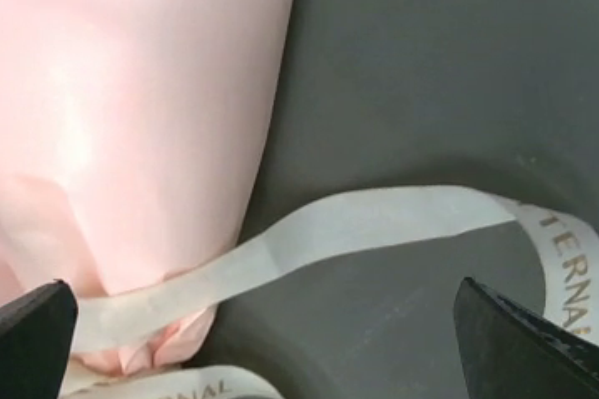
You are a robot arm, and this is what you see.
Which direction, right or left, would you tug the bouquet located at 30,7 to get it nearer the middle of the image?

Right.

If this photo were mirrored left to right, would the bouquet located at 30,7 end up on the right half?

Yes.

